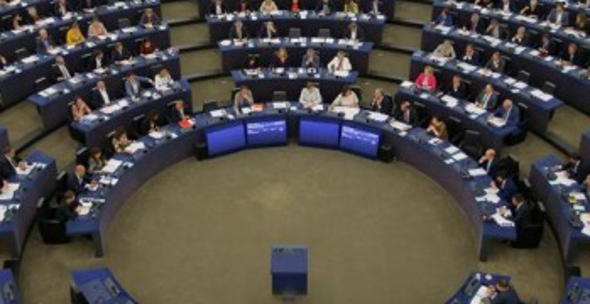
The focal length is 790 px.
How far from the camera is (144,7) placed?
23856mm

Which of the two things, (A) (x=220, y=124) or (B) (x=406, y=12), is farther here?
(B) (x=406, y=12)

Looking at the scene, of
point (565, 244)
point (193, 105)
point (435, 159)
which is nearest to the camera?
point (565, 244)

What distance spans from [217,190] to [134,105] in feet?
10.7

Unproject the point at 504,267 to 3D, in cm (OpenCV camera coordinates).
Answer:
(431, 238, 1612)

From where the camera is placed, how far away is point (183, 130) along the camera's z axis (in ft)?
64.1

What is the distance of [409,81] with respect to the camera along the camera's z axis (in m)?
21.3

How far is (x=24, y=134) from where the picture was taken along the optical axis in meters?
19.9

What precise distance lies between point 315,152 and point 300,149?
1.41 ft

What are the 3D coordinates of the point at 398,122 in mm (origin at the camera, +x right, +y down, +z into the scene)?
(2595, -739, 19871)

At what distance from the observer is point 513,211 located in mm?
16335

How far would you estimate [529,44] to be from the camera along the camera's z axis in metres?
22.2

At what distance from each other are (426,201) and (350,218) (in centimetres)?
193

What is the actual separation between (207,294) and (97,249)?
8.66ft

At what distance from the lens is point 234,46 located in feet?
73.9

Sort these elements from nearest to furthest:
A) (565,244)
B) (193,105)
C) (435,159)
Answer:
(565,244) → (435,159) → (193,105)

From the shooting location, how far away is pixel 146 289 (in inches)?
618

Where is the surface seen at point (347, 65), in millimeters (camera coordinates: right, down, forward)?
(1436, -2375, 21699)

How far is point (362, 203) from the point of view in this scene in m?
18.3

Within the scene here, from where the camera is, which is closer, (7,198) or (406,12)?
(7,198)

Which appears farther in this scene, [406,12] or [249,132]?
[406,12]

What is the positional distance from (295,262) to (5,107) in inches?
388

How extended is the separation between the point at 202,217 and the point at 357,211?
355cm
